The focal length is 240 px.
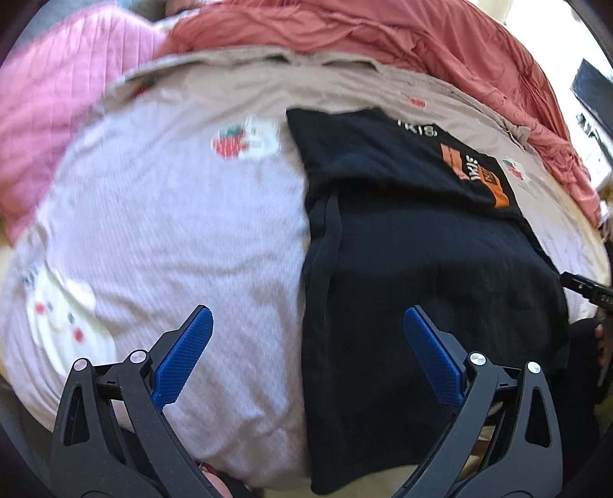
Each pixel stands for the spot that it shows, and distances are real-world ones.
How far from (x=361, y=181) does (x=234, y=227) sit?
12.5 centimetres

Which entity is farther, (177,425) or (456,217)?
(456,217)

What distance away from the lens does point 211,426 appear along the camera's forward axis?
0.372ft

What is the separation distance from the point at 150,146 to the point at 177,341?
0.28 metres

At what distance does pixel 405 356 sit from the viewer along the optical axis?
0.15m

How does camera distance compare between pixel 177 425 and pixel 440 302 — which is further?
pixel 440 302

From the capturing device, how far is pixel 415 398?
134 millimetres

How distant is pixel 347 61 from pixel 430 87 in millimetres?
245

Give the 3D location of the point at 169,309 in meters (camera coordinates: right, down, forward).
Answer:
(-0.101, 0.048, 0.149)

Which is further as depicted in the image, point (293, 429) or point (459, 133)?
point (459, 133)

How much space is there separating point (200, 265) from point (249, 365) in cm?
8.5

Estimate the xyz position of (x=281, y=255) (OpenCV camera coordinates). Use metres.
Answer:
(-0.020, 0.008, 0.186)

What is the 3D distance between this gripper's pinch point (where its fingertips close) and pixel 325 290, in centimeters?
3.1

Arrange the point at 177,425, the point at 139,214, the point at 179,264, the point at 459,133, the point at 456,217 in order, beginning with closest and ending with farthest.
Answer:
1. the point at 177,425
2. the point at 179,264
3. the point at 139,214
4. the point at 456,217
5. the point at 459,133

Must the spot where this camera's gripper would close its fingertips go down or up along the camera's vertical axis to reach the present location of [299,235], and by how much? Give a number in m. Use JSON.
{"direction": "up", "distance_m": 0.043}

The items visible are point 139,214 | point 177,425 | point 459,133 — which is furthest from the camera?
point 459,133

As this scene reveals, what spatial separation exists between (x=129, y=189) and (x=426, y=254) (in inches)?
12.13

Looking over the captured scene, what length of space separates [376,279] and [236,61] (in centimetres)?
51.1

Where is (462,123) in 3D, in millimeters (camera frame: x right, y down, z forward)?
(376, -291, 421)

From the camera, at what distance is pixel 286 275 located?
0.18 metres

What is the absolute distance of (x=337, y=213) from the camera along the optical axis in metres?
0.20

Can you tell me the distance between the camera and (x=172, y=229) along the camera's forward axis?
186mm

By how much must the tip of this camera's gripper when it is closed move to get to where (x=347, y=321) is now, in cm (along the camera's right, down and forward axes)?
(2.8, 1.7, 2.2)

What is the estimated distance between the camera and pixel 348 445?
115 mm

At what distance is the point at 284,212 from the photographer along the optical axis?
0.21 meters

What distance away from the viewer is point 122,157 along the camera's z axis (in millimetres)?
225

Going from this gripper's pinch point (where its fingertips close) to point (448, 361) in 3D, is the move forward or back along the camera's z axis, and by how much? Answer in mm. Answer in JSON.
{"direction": "back", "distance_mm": 66}
